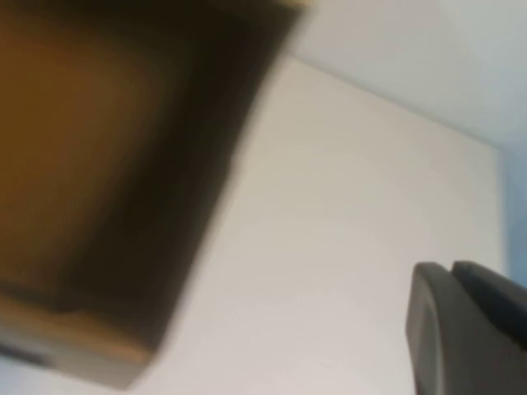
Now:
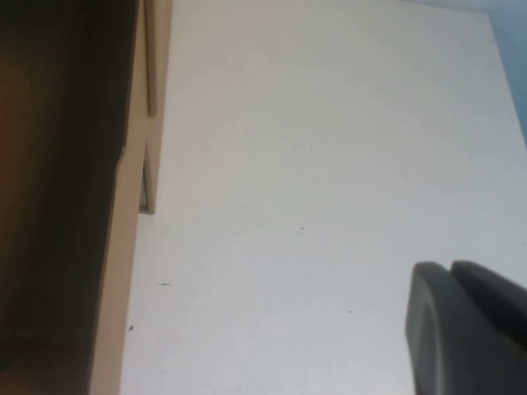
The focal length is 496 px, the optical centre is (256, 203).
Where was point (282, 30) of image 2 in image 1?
[319, 108]
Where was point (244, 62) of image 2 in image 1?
[283, 125]
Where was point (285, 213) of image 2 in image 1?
[293, 261]
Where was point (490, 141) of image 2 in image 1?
[478, 248]
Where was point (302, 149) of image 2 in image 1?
[318, 210]
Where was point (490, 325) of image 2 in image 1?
on the gripper
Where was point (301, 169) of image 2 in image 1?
[314, 227]
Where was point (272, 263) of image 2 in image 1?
[273, 302]
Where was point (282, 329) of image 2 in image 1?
[271, 363]
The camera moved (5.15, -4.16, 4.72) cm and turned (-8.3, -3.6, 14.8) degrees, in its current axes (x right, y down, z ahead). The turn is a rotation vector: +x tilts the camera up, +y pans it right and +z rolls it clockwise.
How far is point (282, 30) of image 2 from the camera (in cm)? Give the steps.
Match in image 1: (319, 108)
Lens distortion: small
Without the rotation = (319, 108) rotated by (8.3, 3.6, -14.8) degrees = (317, 12)
Shift in x = 317 - 282 = 35 px
Pixels from centre = 317 - 256 = 61 px
Depth = (focal length · move right - pixels from centre · move ahead) / shift = (496 · 5.15 - 61 · 4.72) / 35 = (2554.4 - 287.92) / 35 = 2266.48 / 35 = 64.8 cm
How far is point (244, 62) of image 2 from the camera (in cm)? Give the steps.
Match in image 1: (283, 125)
Lens distortion: small
Without the rotation = (283, 125) rotated by (8.3, 3.6, -14.8) degrees = (284, 41)
Shift in x = 284 - 244 = 40 px
Pixels from centre = 284 - 256 = 28 px
Depth = (focal length · move right - pixels from centre · move ahead) / shift = (496 · 5.15 - 28 · 4.72) / 40 = (2554.4 - 132.16) / 40 = 2422.24 / 40 = 60.6 cm
